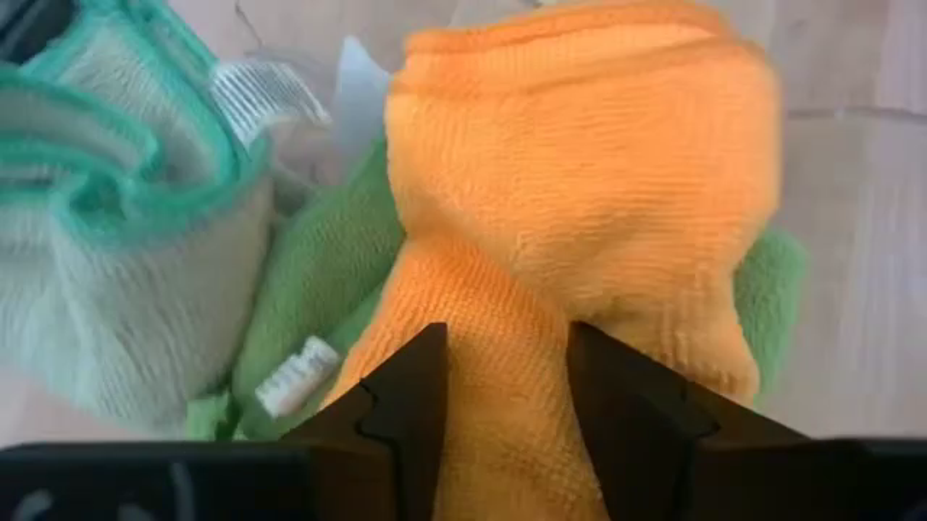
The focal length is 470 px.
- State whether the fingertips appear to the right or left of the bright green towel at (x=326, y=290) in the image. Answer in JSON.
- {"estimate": "right"}
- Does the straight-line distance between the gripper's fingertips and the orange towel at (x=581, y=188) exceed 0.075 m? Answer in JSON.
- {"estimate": false}
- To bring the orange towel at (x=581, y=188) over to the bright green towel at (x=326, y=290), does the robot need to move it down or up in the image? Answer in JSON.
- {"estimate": "down"}
